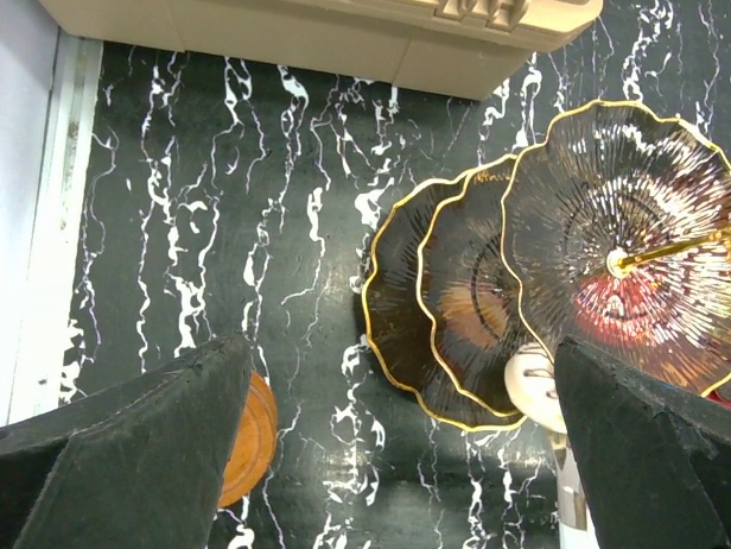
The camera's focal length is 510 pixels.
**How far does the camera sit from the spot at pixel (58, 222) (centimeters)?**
about 48.7cm

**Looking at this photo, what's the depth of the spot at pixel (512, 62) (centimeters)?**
about 44.8cm

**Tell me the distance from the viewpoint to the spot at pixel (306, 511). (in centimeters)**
about 47.4cm

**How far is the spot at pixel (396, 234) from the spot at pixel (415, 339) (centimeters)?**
about 9.7cm

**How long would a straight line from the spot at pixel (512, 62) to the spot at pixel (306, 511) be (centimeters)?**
about 44.7cm

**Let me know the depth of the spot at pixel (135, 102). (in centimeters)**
about 49.5cm

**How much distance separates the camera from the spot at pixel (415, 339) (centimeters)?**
about 46.9cm

